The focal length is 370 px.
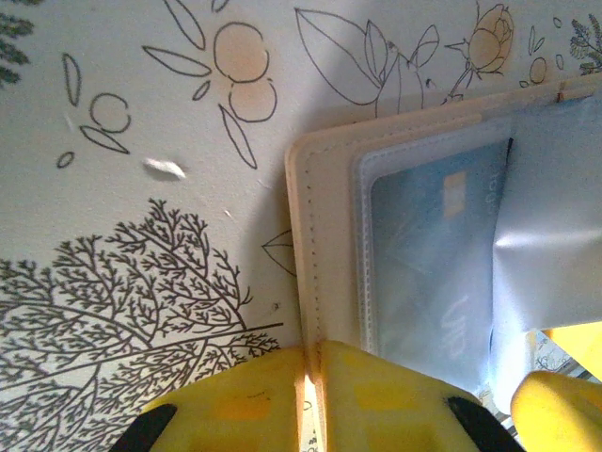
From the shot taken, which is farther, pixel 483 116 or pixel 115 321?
pixel 483 116

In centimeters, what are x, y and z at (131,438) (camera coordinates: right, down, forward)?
(-2.6, 3.2, 5.5)

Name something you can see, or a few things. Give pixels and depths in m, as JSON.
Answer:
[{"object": "flowered table", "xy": [141, 141], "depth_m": 0.061}, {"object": "wallet", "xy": [324, 245], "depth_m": 0.080}]

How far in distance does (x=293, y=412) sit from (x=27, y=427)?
4.6 cm

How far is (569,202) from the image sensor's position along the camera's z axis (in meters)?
0.105

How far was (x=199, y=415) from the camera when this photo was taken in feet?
0.198

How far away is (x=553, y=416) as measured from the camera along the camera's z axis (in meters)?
0.078

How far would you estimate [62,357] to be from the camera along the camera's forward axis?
6.3 centimetres

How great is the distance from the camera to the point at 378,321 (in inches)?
3.66

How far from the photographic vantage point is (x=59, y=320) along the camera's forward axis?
6.2 cm

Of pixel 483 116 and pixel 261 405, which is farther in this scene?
pixel 483 116

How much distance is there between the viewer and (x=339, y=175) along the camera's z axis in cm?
7.8

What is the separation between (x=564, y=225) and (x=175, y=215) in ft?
0.346

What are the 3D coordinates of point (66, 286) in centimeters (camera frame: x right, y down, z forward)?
(-4.0, 1.0, 6.1)

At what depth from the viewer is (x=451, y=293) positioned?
0.345 feet

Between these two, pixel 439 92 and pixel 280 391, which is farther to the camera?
pixel 439 92

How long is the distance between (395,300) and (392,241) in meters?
0.017

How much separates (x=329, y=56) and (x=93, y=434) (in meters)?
0.088
